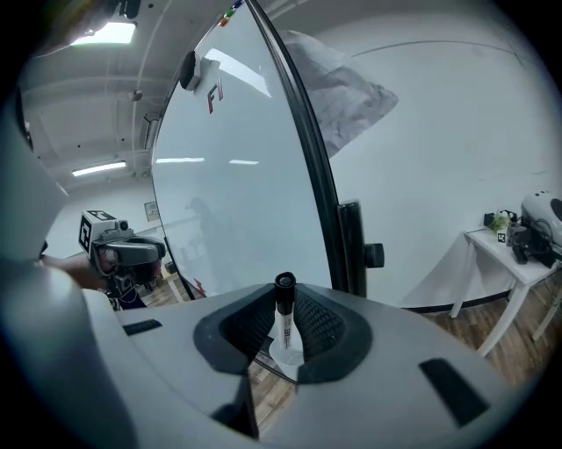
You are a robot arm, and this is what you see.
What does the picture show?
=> A fisheye view from a gripper holding a marker in front of a whiteboard, with a small white table to the right.
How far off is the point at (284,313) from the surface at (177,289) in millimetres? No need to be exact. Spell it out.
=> one thousand six hundred eighty-two millimetres
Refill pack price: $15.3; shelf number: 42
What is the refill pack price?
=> The refill pack price is $15.3.
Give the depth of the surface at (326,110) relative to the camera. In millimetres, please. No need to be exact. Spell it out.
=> one hundred twenty-four millimetres
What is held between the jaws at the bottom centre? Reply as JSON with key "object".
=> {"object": "marker"}
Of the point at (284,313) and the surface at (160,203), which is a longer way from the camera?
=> the surface at (160,203)
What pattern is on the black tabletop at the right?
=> The tabletop is white, not black.
